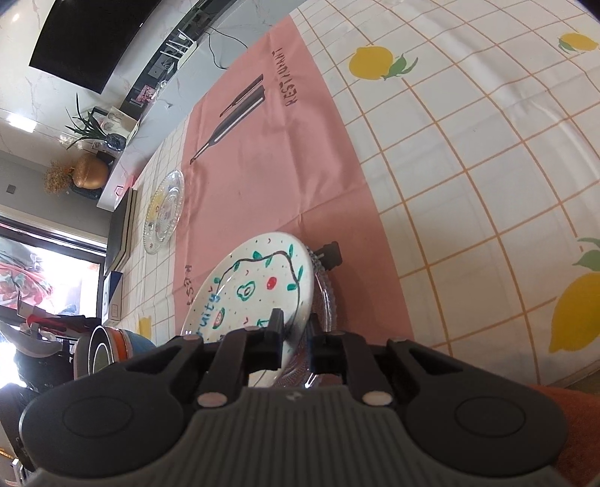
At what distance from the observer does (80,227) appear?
2045 mm

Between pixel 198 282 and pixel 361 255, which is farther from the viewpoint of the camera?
pixel 198 282

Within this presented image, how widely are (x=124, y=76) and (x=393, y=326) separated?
2133 mm

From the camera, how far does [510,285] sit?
0.120 meters

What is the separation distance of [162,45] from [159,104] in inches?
16.16

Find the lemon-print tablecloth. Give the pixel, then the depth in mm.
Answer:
(468, 157), 150 mm

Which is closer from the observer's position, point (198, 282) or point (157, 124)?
point (198, 282)

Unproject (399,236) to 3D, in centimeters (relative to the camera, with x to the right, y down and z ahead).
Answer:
(6.7, -1.0, 17.4)

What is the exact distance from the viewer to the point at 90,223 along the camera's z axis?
2.136m

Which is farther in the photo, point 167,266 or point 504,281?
point 167,266

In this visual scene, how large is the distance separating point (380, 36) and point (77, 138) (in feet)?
7.806

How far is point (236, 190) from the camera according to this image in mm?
310

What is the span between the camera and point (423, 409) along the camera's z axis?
0.050 m

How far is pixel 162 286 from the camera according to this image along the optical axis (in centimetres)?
38.3

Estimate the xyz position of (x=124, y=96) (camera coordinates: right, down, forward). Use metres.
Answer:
(-1.226, -1.120, 1.522)

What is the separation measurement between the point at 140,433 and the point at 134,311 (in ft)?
1.619

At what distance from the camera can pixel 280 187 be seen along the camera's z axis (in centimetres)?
26.0

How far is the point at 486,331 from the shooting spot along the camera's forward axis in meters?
0.124
